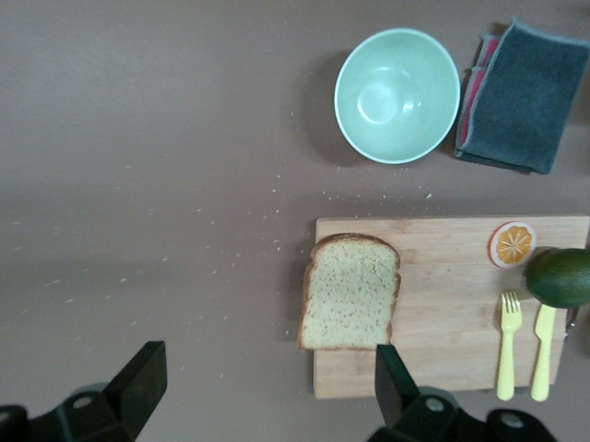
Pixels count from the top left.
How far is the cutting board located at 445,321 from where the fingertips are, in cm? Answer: 34.7 cm
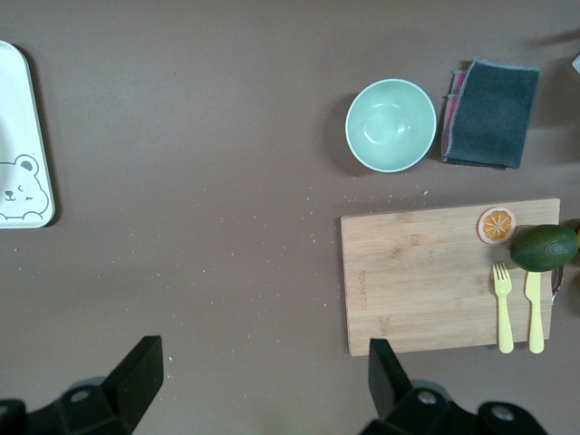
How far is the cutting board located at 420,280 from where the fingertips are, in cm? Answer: 44.1 cm
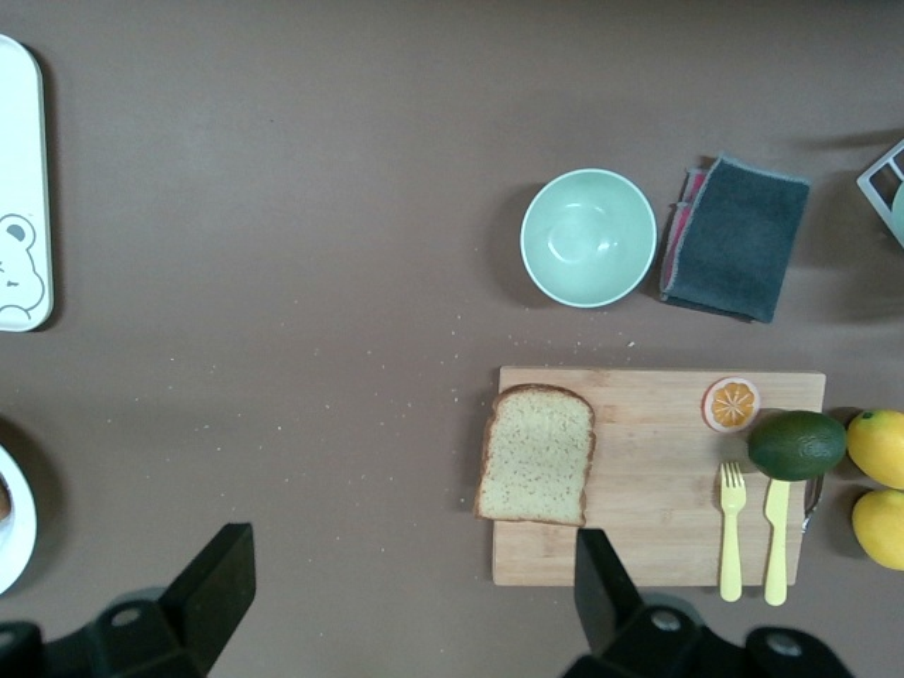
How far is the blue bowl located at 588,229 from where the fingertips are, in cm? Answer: 41.1 cm
